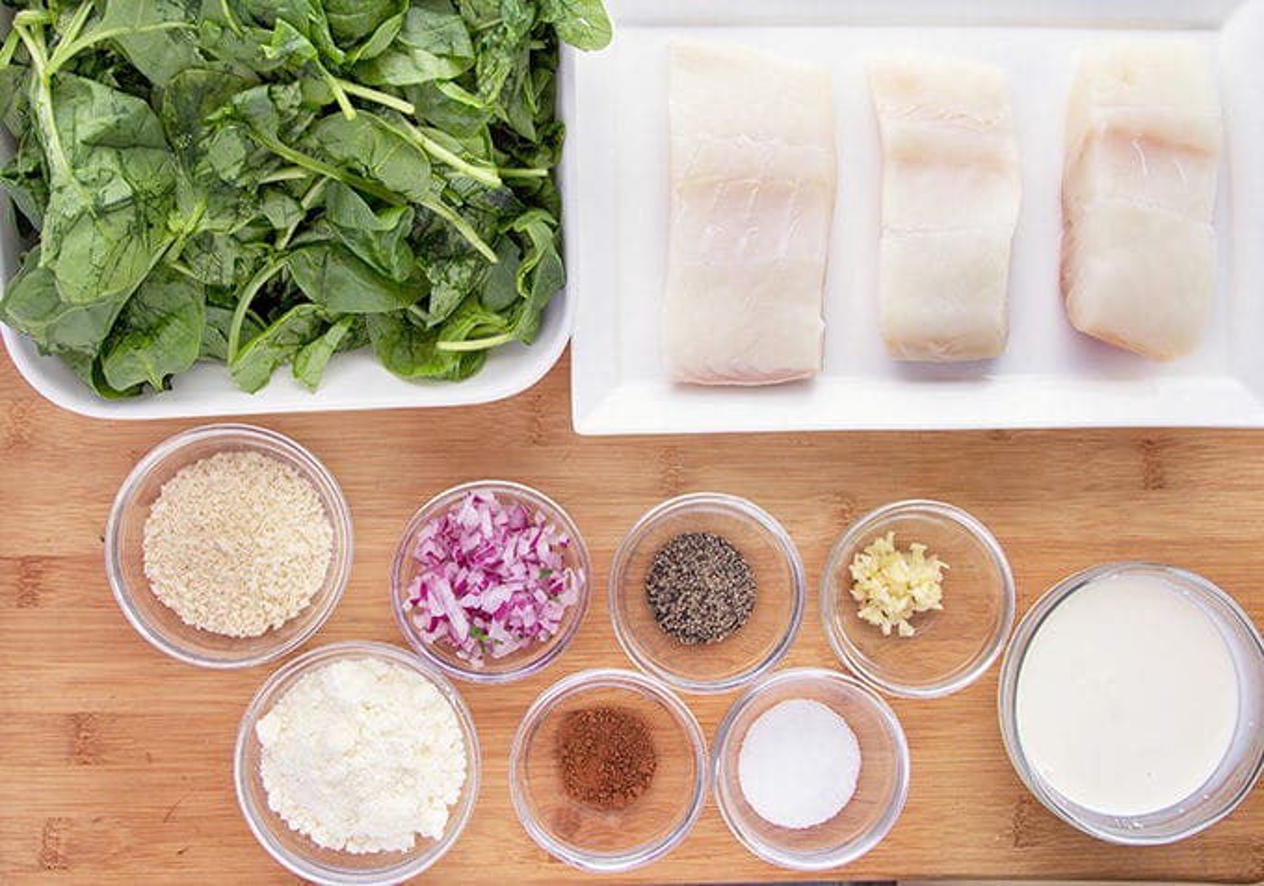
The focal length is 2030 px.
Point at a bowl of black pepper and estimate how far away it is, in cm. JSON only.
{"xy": [707, 591], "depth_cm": 74.8}
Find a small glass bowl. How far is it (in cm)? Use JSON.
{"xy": [134, 554], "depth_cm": 73.9}
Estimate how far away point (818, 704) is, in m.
0.76
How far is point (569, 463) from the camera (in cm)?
74.3
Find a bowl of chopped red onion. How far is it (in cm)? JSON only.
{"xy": [489, 580], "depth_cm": 73.2}
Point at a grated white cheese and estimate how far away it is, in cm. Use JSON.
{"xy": [363, 756], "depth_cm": 72.7}
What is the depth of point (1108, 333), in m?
0.73
